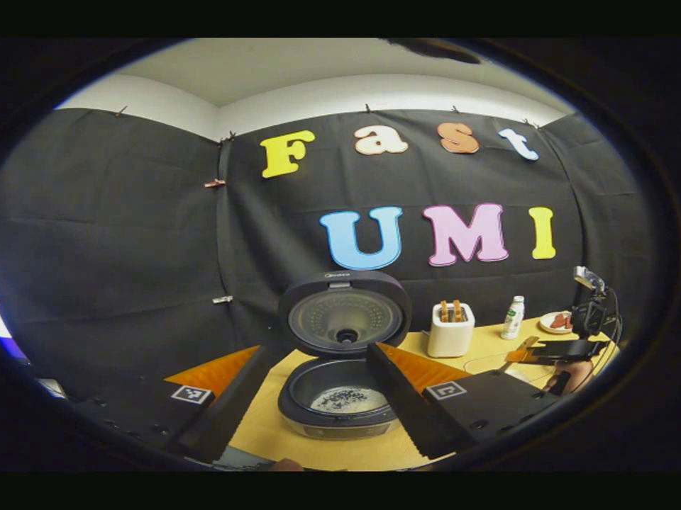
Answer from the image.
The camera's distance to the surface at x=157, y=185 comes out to 70.4 centimetres.
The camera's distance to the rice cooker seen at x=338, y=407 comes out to 36.0 centimetres.
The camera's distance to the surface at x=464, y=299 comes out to 83.8 centimetres.
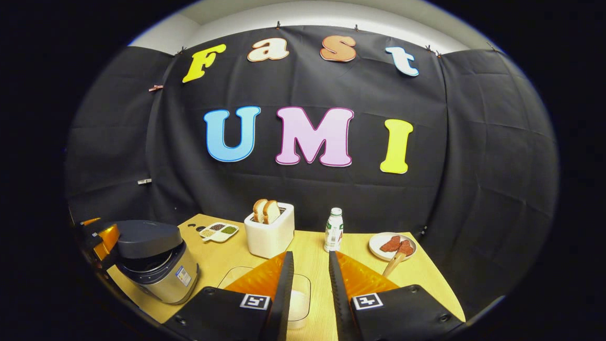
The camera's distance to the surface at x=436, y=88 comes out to 65.6 centimetres.
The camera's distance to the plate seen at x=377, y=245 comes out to 57.1 centimetres.
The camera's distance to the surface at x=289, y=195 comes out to 80.5 centimetres.
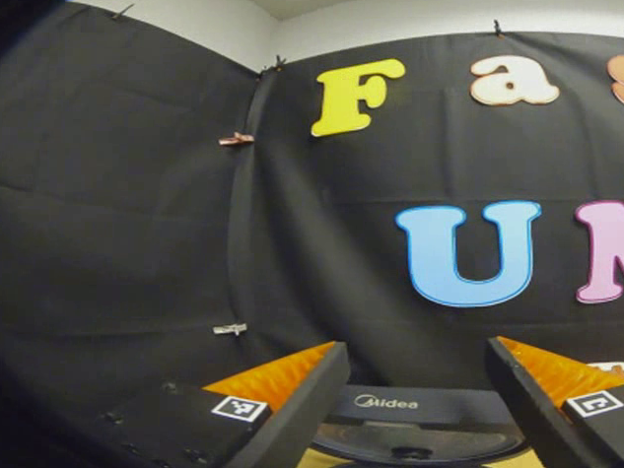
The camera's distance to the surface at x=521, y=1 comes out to 63.6 centimetres.
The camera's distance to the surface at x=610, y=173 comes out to 44.9 centimetres.
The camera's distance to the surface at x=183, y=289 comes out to 84.9 centimetres.
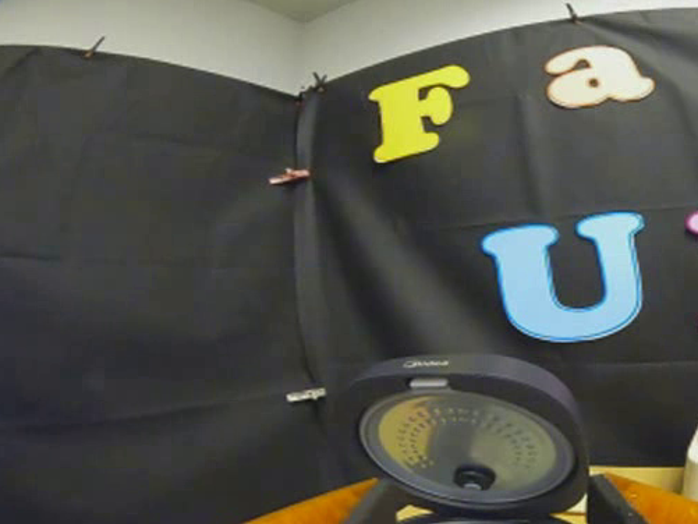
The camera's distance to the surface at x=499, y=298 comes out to 91.8 centimetres.
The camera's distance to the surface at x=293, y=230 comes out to 128.4 centimetres.
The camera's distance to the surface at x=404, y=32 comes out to 131.3 centimetres.
